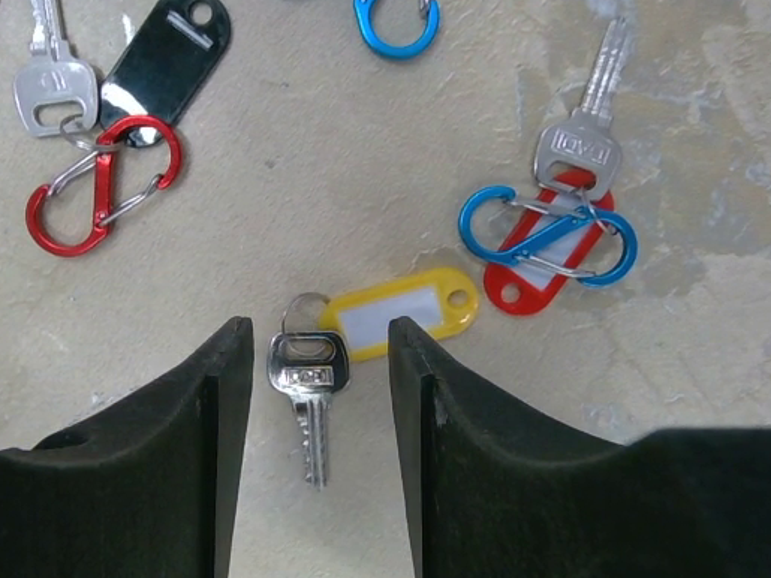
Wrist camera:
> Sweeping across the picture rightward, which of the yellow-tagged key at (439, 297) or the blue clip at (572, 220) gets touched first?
the yellow-tagged key
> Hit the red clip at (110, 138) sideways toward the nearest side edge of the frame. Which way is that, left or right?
left
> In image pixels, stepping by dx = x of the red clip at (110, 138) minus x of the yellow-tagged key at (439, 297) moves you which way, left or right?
left
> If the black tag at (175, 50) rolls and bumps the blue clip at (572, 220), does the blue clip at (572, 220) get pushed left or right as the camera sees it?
right
